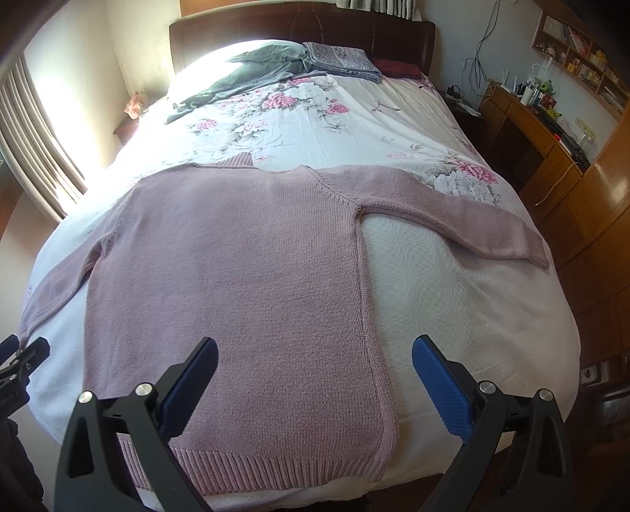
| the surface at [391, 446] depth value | 186 mm. |
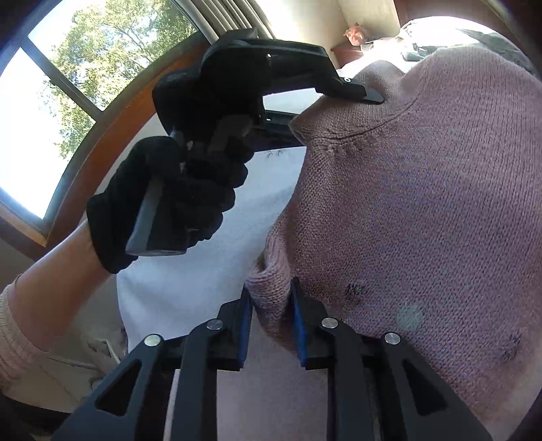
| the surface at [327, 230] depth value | 118 mm. |
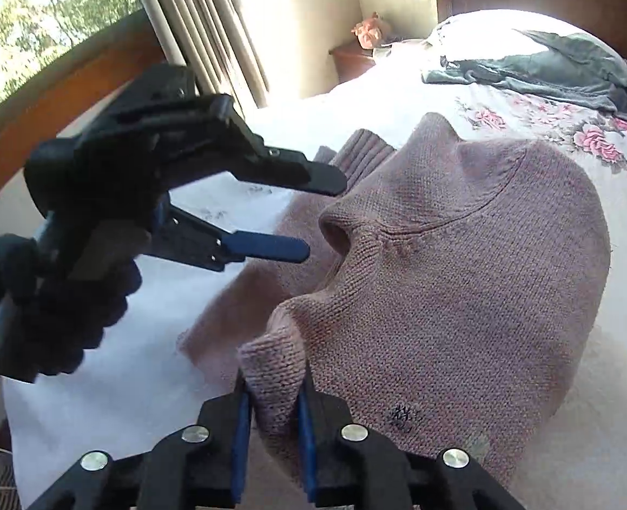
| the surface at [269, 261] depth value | 235 mm. |
